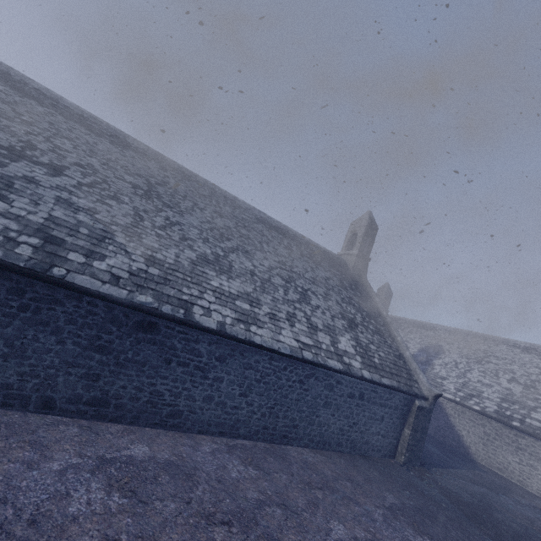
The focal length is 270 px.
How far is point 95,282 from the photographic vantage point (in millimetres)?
6371

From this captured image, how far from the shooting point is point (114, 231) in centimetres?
781

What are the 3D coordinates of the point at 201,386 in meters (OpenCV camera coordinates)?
(-1.94, 3.27, 7.61)

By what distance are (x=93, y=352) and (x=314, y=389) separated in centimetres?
683

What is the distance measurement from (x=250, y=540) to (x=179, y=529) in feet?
4.21

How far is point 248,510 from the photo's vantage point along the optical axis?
214 inches

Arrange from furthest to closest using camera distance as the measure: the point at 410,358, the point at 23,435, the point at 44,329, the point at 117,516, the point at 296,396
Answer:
the point at 410,358
the point at 296,396
the point at 44,329
the point at 23,435
the point at 117,516

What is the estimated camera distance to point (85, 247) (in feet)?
22.6

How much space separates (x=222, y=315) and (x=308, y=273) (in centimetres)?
645

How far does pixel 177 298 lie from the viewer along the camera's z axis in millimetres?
7516

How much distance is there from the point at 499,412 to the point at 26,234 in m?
24.5

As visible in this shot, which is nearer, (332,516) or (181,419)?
(332,516)

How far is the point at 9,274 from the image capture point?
568cm

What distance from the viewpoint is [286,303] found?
34.8 feet

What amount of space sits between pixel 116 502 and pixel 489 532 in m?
10.9

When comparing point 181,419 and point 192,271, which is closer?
point 181,419

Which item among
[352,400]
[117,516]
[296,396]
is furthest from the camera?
[352,400]

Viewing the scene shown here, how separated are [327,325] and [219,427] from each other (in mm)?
5626

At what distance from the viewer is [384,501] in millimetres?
7766

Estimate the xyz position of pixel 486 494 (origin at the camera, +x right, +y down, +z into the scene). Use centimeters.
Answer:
(915, 951, 1146)

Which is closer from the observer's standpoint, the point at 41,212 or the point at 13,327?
the point at 13,327

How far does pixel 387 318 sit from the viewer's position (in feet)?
50.3

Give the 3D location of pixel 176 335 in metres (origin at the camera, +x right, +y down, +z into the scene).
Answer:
(-2.53, 1.73, 7.25)
